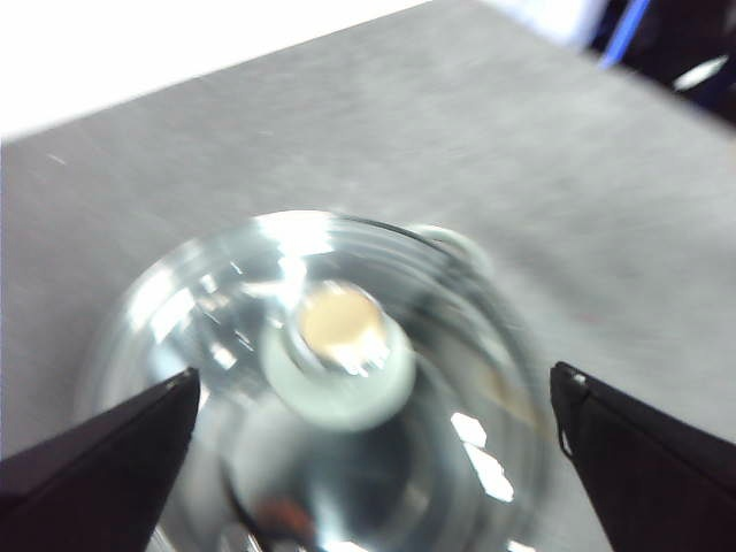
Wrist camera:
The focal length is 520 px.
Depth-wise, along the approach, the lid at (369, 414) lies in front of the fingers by 3.7 in.
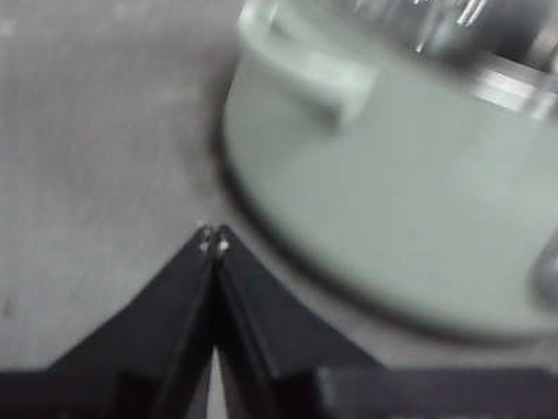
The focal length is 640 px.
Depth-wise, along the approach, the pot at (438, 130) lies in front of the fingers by 4.9 in.
